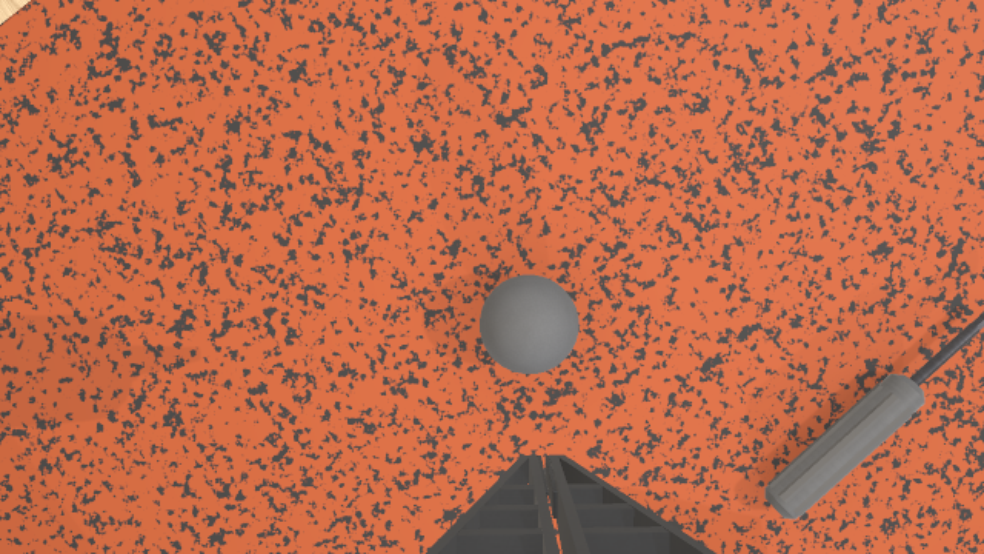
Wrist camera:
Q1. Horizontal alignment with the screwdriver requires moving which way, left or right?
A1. right

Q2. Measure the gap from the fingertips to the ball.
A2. 11.0 centimeters

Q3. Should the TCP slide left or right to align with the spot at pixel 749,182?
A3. right

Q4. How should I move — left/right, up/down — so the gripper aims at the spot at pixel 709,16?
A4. right by 7.9 centimeters; up by 13.0 centimeters

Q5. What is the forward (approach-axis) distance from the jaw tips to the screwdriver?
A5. 13.1 centimeters

